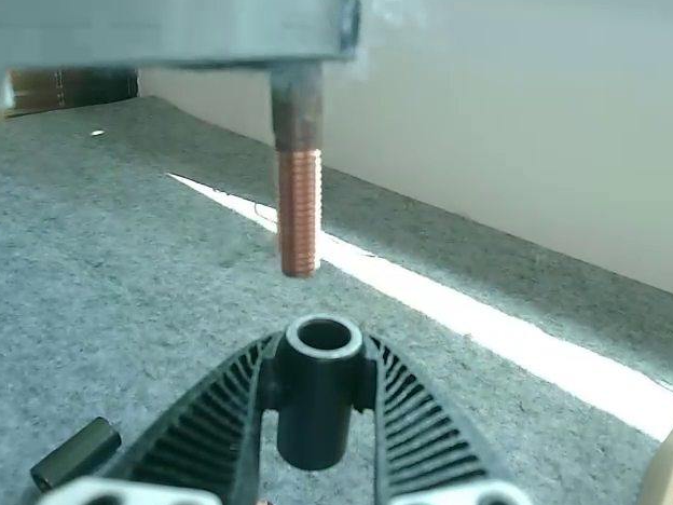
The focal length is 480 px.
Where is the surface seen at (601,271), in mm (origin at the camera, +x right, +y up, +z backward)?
(236, -17, -430)

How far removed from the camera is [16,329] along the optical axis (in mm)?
300

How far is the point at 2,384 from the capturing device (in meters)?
0.265

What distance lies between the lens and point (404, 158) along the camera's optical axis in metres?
0.515

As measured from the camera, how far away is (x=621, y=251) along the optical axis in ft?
1.387

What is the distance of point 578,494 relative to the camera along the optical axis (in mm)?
242

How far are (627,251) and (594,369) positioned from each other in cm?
15.1

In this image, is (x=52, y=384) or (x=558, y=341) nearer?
(x=52, y=384)

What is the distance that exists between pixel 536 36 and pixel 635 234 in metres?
0.187

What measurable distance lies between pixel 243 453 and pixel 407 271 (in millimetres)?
324

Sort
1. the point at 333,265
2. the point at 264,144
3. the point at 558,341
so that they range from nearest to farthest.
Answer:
the point at 558,341 < the point at 333,265 < the point at 264,144

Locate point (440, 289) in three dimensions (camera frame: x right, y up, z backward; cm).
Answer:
(8.2, -2.9, -38.2)

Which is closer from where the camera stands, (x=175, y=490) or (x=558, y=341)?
(x=175, y=490)

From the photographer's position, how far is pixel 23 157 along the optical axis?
510mm

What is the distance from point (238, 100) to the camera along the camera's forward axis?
0.625 meters

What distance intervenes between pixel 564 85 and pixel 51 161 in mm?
497

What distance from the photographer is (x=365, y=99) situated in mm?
518

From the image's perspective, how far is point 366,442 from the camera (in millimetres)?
255

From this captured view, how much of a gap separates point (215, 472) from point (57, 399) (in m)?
0.224

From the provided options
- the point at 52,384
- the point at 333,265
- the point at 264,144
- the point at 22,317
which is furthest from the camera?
the point at 264,144

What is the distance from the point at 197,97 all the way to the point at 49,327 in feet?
1.464

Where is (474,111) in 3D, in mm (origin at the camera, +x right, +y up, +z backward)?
(129, 133, -457)

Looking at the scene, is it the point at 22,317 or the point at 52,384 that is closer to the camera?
the point at 52,384
